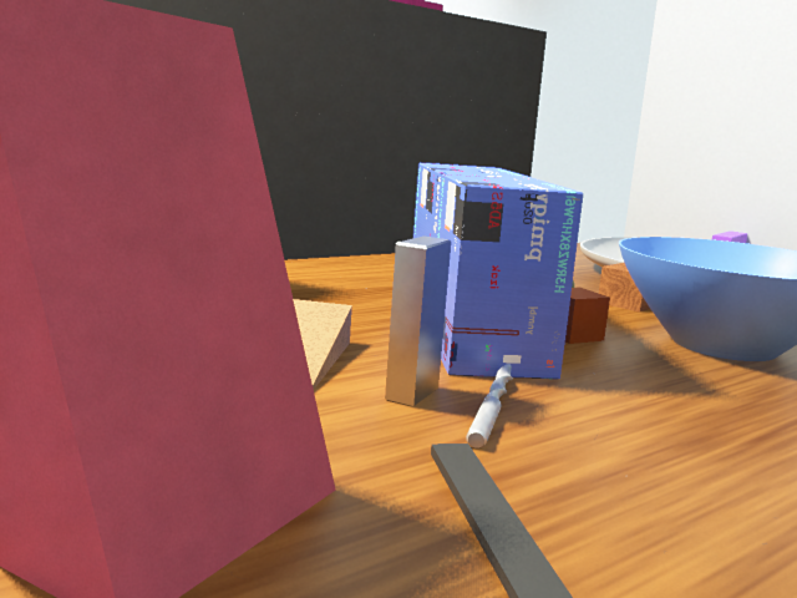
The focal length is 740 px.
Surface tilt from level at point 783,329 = 52 deg
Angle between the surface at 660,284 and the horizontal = 58 deg
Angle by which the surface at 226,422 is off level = 71 deg
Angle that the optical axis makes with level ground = 13 deg
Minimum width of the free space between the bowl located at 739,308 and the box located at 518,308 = 5.9 centimetres
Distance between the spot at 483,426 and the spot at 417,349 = 4.8 centimetres
